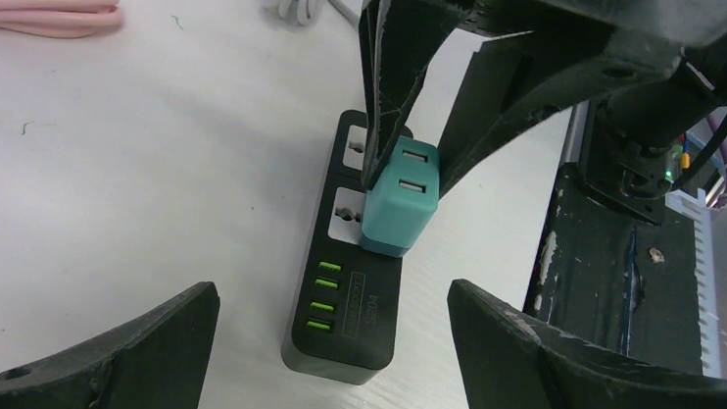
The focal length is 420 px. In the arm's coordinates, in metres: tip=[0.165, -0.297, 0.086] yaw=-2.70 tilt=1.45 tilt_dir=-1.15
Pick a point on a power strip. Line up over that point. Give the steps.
Power strip: pixel (339, 342)
Where the gripper would land: (312, 335)
Gap right in the picture ~ 0.013 m
Gap up in the picture ~ -0.002 m
Picture right, in the arm's axes = (cos(yaw), sin(yaw)) = (cos(-2.70), sin(-2.70)) = (-0.904, -0.427)
Picture up, in the arm's axes = (-sin(yaw), cos(yaw)) = (0.427, -0.904)
Move = gap right * picture right + gap up * picture up = 0.013 * (-0.904, -0.427) + (-0.002) * (0.427, -0.904) = (-0.013, -0.004) m
Target = tip + move = (0.165, -0.297) + (-0.013, -0.004) = (0.152, -0.301) m
Length of the move = sqrt((-0.013)**2 + (-0.004)**2) = 0.014 m
Lined up already (within 0.02 m)? 0.014 < 0.02, so yes
